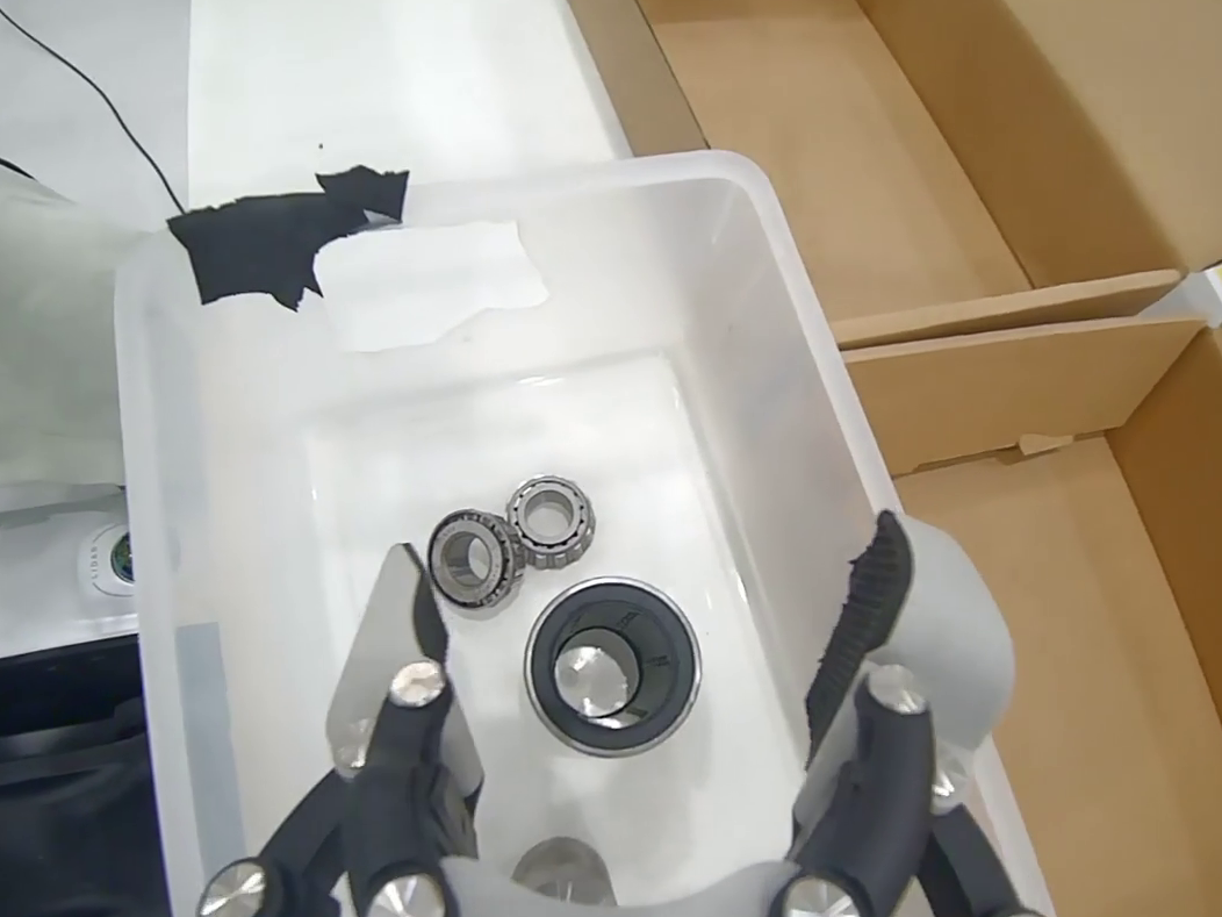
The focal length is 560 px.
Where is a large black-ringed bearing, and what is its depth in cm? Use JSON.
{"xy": [629, 610], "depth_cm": 16.7}
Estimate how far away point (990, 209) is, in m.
0.31
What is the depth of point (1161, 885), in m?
0.22
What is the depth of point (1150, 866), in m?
0.22
